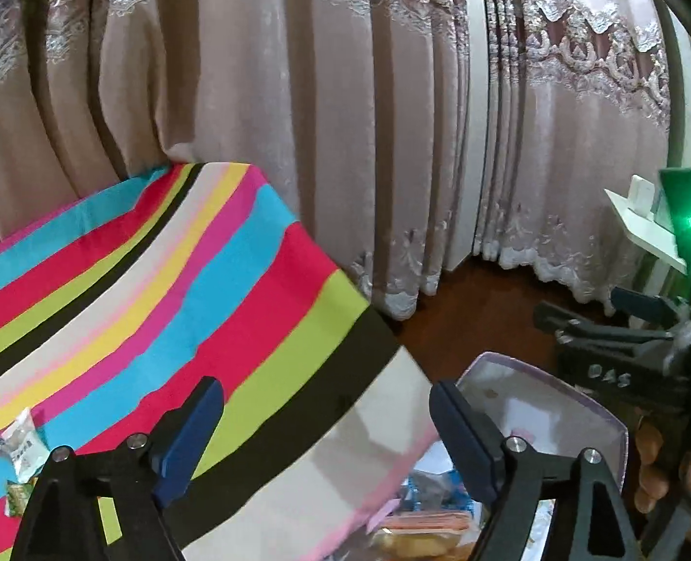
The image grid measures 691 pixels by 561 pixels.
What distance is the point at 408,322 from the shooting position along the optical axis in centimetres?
121.5

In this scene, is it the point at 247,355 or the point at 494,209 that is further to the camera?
the point at 494,209

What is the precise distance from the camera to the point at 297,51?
468mm

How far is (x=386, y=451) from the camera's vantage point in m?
0.20

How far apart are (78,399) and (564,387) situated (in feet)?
1.87

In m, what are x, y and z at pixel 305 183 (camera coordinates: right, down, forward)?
(-0.086, -0.215, 0.635)

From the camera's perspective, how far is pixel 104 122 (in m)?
0.33

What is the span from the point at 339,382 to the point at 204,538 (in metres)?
0.17

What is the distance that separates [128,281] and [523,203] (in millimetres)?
1564

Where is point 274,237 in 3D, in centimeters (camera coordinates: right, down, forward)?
(-7.3, -4.5, 30.1)

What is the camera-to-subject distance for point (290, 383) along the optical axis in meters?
0.24

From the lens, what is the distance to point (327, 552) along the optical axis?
0.14 metres

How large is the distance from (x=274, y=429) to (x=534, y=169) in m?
1.50

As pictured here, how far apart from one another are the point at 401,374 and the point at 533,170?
140.1 cm

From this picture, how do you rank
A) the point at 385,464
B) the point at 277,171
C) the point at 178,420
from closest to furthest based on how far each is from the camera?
the point at 178,420 → the point at 385,464 → the point at 277,171

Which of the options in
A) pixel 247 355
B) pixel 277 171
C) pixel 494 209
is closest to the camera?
pixel 247 355

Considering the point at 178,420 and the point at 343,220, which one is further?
the point at 343,220

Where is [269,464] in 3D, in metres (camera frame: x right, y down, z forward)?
(-0.056, 0.139, 0.192)

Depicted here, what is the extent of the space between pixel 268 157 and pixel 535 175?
1.28 m

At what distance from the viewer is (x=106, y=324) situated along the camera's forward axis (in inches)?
12.24

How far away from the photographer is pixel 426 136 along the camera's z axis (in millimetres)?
765

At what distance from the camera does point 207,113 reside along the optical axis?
42.2 centimetres

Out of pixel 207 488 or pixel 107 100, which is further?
pixel 107 100
